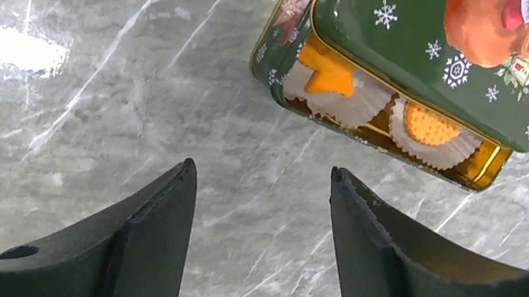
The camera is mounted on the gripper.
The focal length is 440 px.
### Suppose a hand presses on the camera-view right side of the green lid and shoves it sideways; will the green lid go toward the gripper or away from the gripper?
Toward the gripper.

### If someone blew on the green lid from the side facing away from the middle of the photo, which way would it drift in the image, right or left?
Left.

